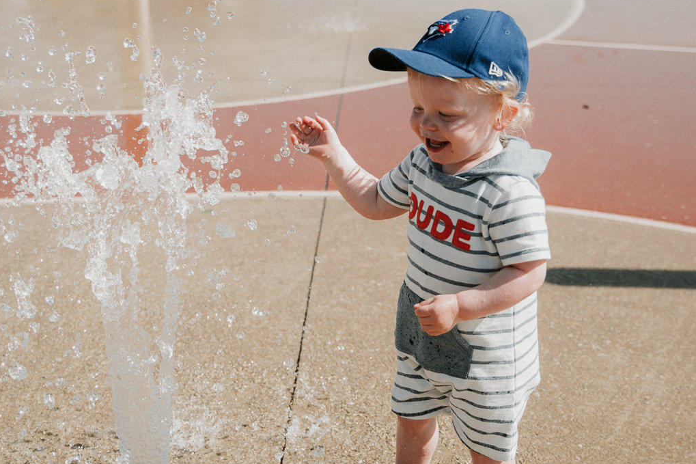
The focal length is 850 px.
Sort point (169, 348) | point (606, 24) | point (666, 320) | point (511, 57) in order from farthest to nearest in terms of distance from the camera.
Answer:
point (606, 24)
point (666, 320)
point (169, 348)
point (511, 57)

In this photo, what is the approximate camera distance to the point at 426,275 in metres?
2.29

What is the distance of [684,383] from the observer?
133 inches

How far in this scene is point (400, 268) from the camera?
4.10 m

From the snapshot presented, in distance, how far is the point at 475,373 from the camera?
7.42 ft

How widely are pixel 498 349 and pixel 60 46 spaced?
19.5 ft

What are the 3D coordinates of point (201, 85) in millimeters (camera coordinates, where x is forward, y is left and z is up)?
(6475, 1127, 1127)

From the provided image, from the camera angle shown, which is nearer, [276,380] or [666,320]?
[276,380]

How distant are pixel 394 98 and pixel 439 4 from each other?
3.06 metres

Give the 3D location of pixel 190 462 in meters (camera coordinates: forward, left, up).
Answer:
(2.84, 0.53, -0.78)

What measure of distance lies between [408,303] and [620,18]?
7.62 metres

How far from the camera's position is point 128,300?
3.32 meters

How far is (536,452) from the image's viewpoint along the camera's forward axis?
2989 millimetres

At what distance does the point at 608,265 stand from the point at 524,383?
2131 mm

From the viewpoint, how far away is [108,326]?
8.38 ft

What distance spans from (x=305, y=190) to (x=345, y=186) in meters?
2.32

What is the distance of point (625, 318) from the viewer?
3825 mm

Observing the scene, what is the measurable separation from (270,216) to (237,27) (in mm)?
4022

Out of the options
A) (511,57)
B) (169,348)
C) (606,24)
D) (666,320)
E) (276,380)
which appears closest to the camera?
(511,57)

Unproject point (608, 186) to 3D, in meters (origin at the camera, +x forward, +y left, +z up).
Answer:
(5.24, -1.57, 0.27)

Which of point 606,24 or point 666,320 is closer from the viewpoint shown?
point 666,320

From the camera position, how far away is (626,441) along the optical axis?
307 centimetres
